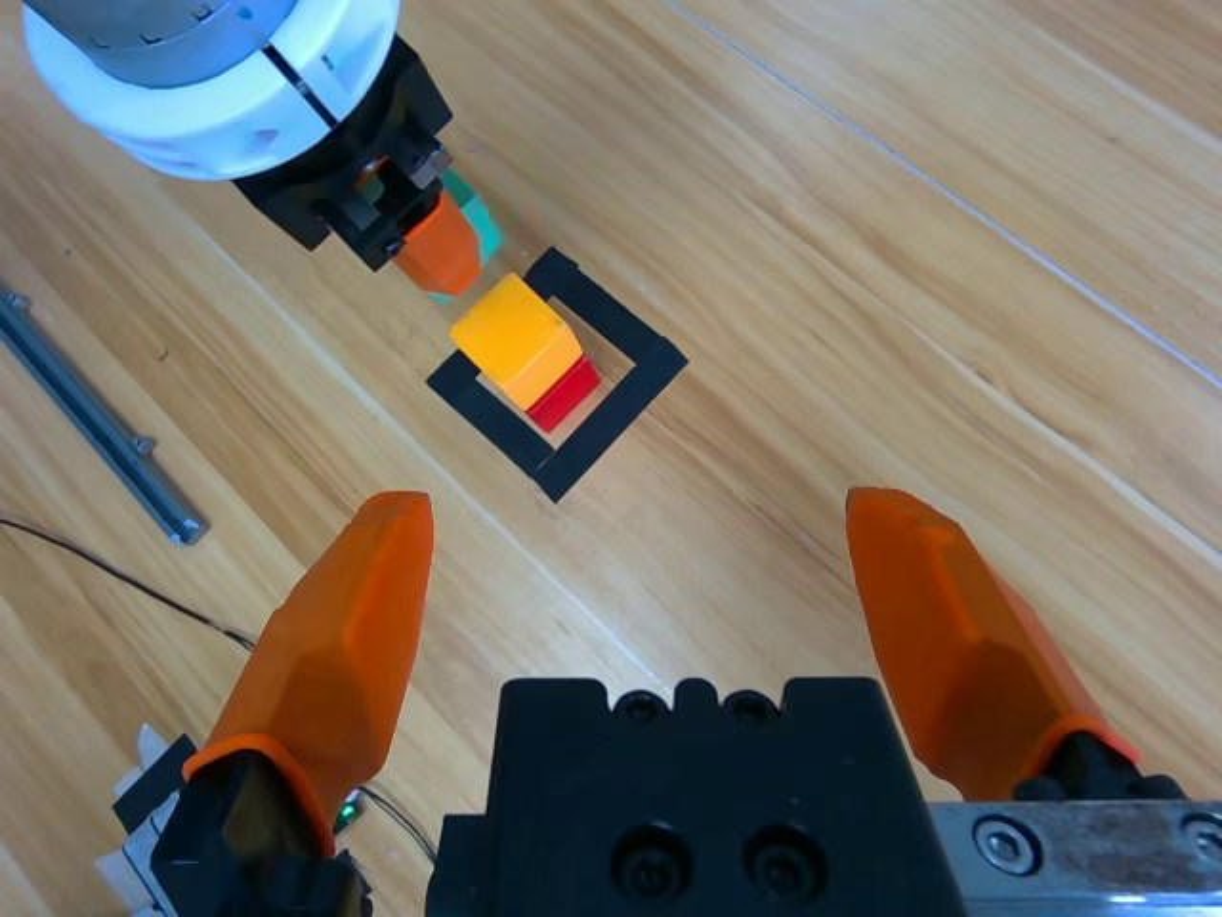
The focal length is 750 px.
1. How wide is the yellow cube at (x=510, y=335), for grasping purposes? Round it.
2 in
